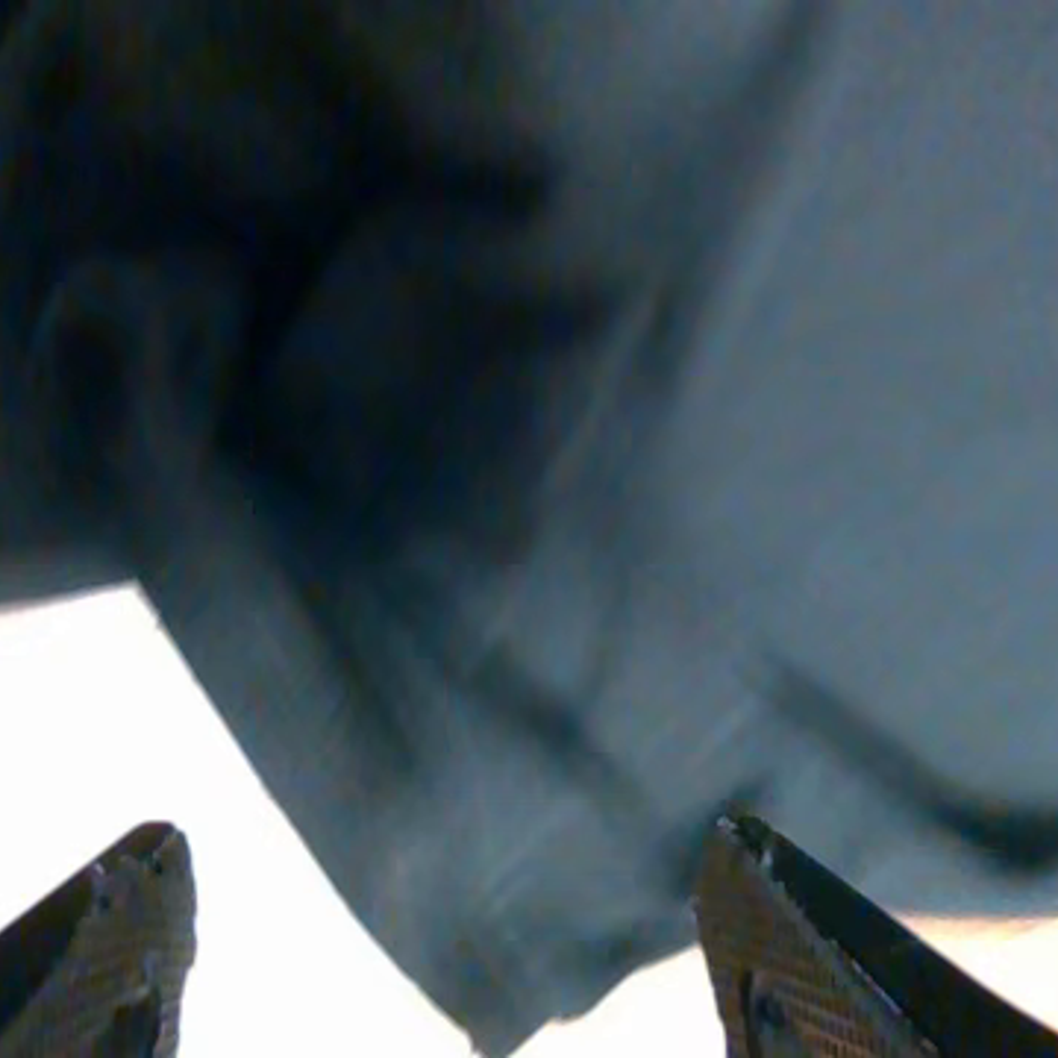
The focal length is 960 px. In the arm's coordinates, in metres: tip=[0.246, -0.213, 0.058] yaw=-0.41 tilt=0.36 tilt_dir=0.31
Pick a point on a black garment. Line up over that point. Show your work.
Black garment: at (689, 392)
Spot straight below the gripper: (335, 648)
Gap right in the image ~ 0.060 m
Gap up in the image ~ 0.042 m
Image right, in the arm's axes = (cos(yaw), sin(yaw)) = (cos(-0.41), sin(-0.41)) = (0.917, -0.399)
Image up, in the arm's axes = (-sin(yaw), cos(yaw)) = (0.399, 0.917)
Move = gap right * image right + gap up * image up = 0.060 * (0.917, -0.399) + 0.042 * (0.399, 0.917) = (0.072, 0.015) m
Goal = tip + move = (0.246, -0.213) + (0.072, 0.015) = (0.318, -0.198) m
Length of the move = sqrt(0.072**2 + 0.015**2) = 0.074 m
Lined up already (within 0.02 m)? 0.074 >= 0.02, so no
